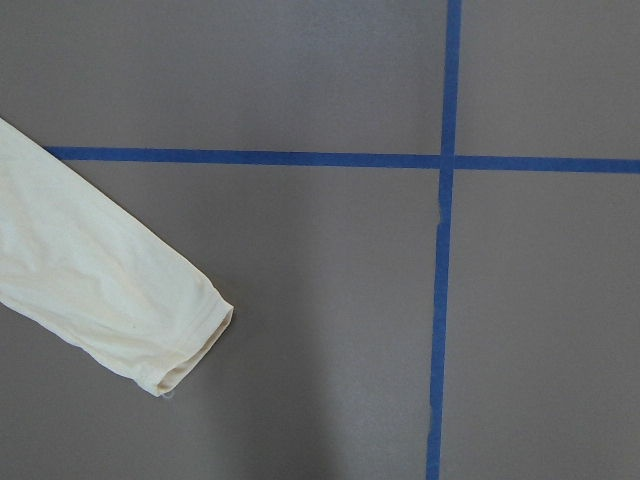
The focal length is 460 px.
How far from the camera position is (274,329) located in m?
0.35

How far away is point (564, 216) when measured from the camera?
1.102 feet

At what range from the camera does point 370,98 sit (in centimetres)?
33.9

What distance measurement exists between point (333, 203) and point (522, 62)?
169mm

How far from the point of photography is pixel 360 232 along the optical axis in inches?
13.57

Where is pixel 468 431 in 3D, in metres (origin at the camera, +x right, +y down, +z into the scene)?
(0.111, 0.145, 0.348)

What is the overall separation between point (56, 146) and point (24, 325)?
14.3 cm

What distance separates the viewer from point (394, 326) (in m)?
0.35

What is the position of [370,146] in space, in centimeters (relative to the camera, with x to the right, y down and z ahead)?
(3.6, -6.8, 34.1)

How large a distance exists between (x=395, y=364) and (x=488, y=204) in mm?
137

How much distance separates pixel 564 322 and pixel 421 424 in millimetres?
130

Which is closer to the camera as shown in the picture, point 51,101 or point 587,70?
point 587,70

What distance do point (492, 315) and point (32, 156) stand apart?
14.49 inches

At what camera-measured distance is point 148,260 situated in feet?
1.15

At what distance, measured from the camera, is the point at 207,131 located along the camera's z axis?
1.137 feet

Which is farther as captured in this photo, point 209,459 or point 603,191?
point 209,459

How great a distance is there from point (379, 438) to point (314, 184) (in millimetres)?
199

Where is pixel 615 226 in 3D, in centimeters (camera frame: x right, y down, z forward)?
(21.3, -0.9, 33.4)

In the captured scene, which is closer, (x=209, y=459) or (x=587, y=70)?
(x=587, y=70)

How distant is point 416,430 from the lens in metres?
0.35

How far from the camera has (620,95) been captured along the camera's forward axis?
329 mm
